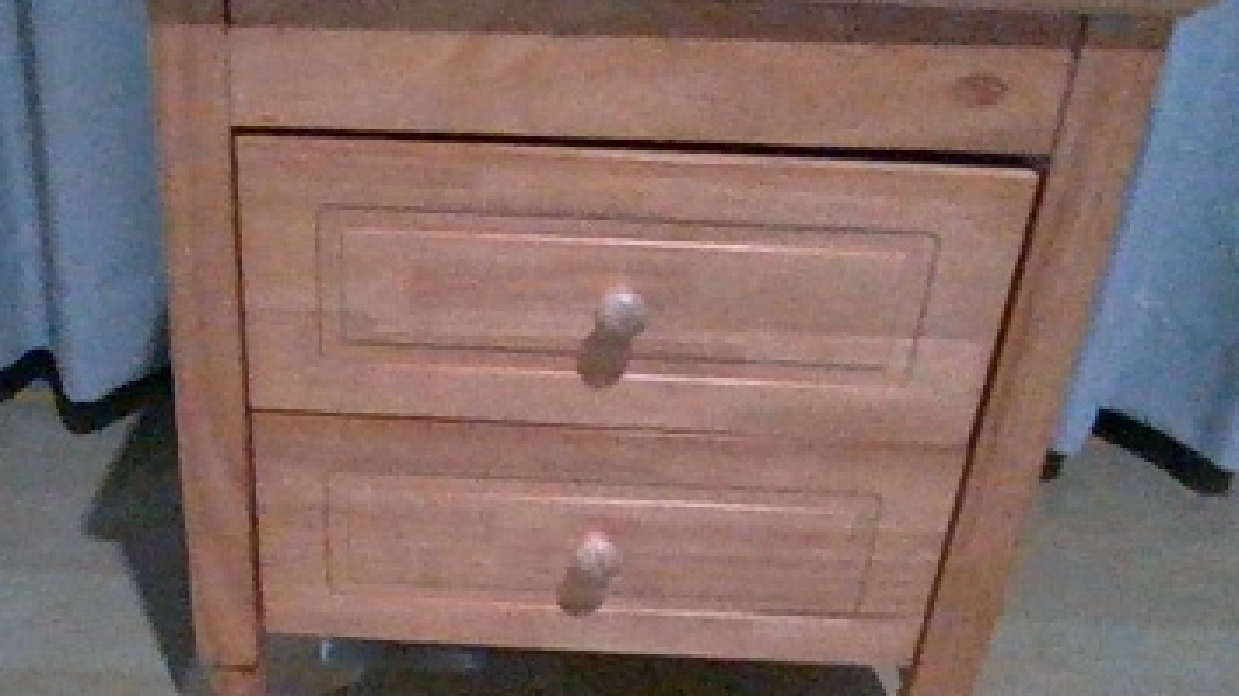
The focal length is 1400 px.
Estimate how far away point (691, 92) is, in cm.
60.9
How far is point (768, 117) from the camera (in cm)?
61.3
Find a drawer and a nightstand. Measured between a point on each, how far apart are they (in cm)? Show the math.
Drawer: at (425, 278), depth ~ 66.5 cm
Nightstand: at (642, 201), depth ~ 64.1 cm
Offset in the image plane ~ 10.4 cm
Depth offset = 66.5 - 64.1 = 2.4 cm
Total distance = sqrt(offset in the image plane**2 + depth offset**2) = sqrt(10.4**2 + 2.4**2) = 10.7 cm
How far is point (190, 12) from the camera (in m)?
0.600
